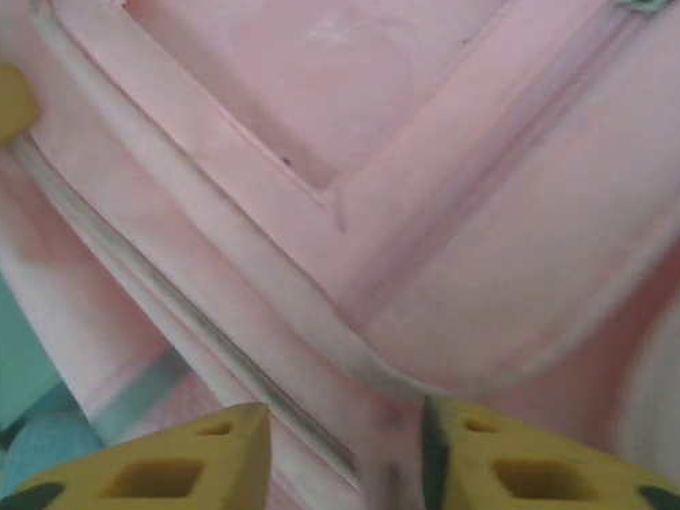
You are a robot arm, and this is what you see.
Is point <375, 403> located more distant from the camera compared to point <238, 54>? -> no
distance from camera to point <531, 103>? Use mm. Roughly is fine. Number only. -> 112
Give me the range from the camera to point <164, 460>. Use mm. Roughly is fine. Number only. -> 73
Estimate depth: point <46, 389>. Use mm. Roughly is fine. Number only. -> 213
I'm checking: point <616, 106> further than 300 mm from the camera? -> no
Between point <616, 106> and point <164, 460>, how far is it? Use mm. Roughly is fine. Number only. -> 104
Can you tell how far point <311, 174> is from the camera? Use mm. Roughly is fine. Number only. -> 129
